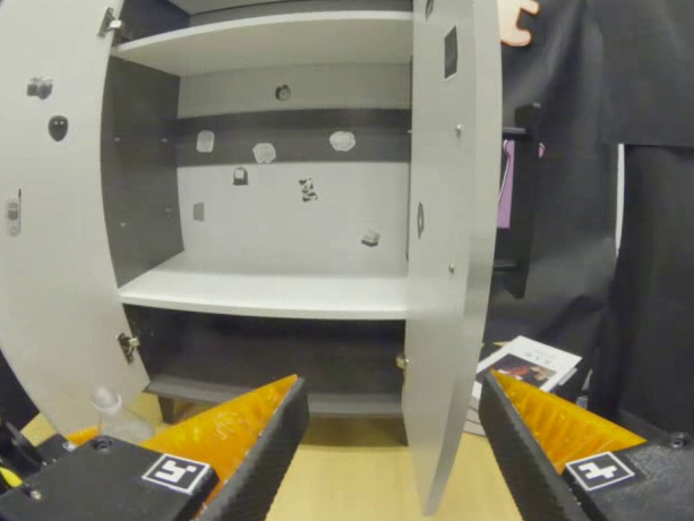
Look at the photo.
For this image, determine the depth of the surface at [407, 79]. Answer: 62.6cm
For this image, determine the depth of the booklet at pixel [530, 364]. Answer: 65.0cm
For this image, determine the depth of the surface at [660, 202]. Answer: 62.4cm
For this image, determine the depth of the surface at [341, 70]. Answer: 63.0cm
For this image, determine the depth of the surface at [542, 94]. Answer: 83.5cm
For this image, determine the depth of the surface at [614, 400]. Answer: 81.4cm
